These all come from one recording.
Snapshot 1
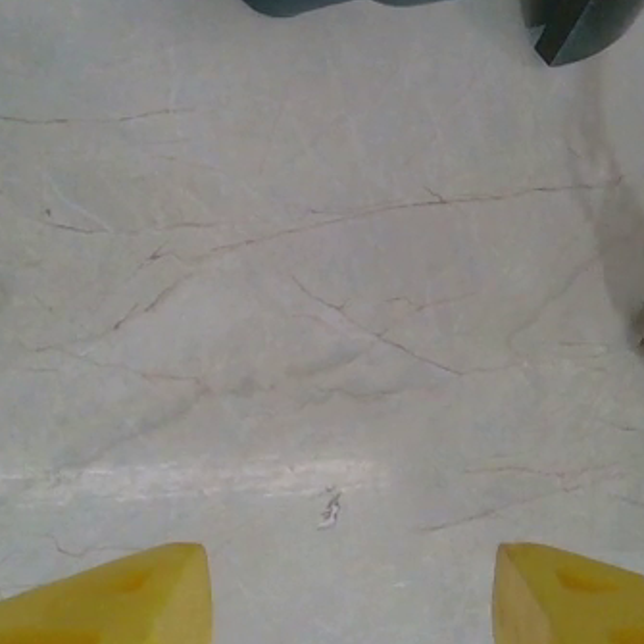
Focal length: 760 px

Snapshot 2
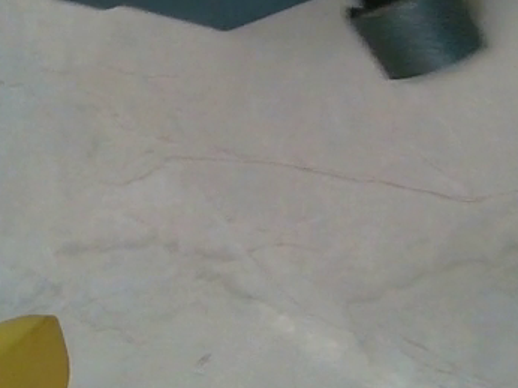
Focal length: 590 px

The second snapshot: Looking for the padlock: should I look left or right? right
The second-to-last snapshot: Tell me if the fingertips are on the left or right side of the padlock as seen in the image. left
